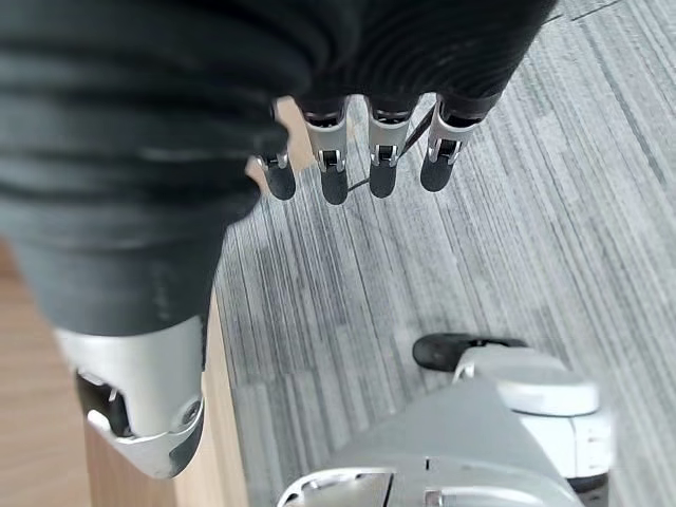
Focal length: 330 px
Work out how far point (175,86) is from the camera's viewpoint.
approx. 50 mm
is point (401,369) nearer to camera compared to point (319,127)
no
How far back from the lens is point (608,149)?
approx. 556 mm
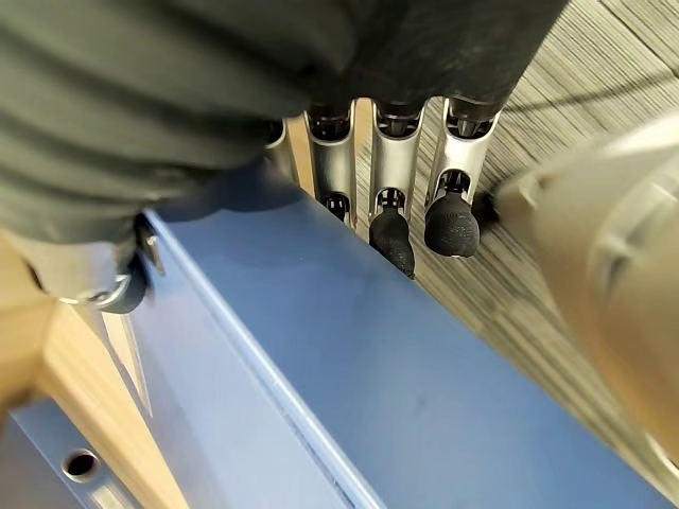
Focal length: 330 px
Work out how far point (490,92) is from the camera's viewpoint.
approx. 86 mm
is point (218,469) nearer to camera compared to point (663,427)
yes
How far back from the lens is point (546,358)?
approx. 590 mm
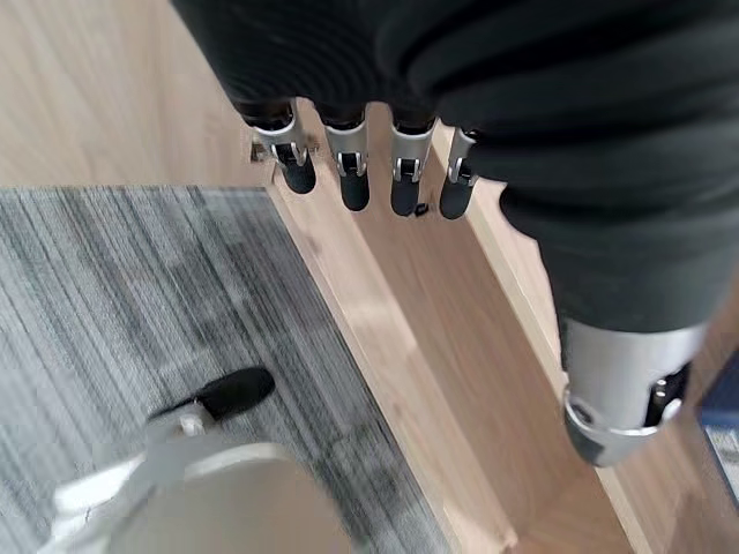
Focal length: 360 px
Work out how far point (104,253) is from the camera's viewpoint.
approx. 543 mm
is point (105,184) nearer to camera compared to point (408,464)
yes
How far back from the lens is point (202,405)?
approx. 541 mm
